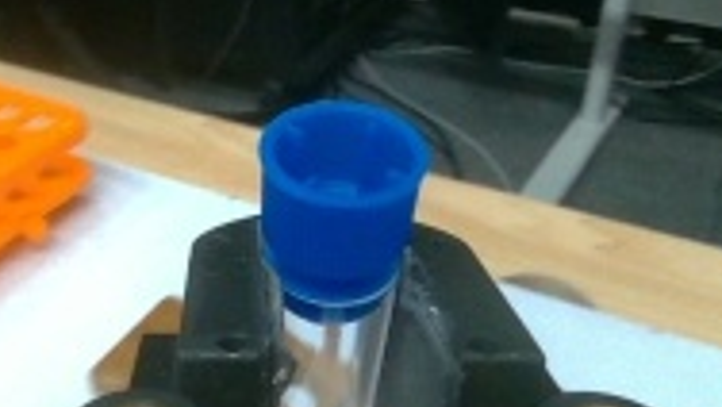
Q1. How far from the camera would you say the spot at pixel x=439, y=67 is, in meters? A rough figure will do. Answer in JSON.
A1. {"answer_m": 2.0}

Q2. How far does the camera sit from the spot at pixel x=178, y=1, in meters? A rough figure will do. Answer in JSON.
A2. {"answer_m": 1.6}

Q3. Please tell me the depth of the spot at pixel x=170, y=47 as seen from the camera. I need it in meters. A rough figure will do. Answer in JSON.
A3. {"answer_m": 1.6}

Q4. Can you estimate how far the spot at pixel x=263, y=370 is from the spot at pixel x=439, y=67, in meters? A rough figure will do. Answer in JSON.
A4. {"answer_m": 2.0}

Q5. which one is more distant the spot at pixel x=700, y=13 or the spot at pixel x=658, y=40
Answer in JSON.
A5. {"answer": "spot at pixel x=658, y=40"}

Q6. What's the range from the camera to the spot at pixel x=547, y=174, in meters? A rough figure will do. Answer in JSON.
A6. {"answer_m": 1.6}

